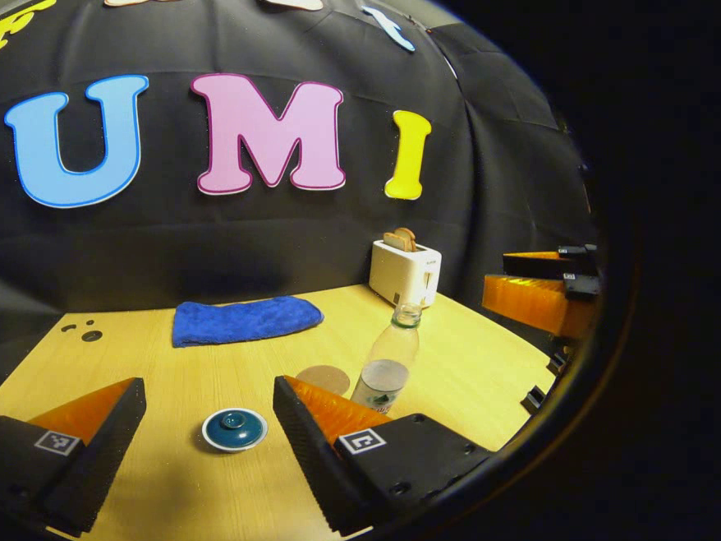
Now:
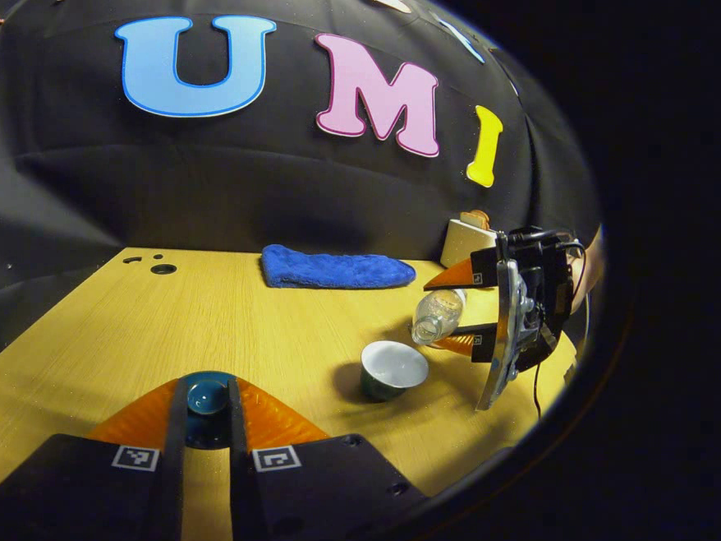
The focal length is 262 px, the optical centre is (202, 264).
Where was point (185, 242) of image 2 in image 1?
[113, 305]
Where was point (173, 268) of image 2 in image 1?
[100, 334]
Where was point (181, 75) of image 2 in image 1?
[65, 162]
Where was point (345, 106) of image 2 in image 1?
[226, 160]
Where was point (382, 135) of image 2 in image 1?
[272, 181]
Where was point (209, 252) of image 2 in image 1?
[132, 312]
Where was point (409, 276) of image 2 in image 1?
[314, 319]
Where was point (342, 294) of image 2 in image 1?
[239, 348]
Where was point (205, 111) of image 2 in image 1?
[91, 198]
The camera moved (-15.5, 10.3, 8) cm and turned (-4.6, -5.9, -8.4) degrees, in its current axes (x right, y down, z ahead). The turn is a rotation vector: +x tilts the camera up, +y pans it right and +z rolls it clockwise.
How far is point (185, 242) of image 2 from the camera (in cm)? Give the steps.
Same point in image 1: (113, 305)
Lens distortion: too large to triangulate
Depth ≈ 61.7 cm
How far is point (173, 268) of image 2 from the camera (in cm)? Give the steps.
Same point in image 1: (100, 334)
Lens distortion: too large to triangulate
Depth ≈ 56.7 cm
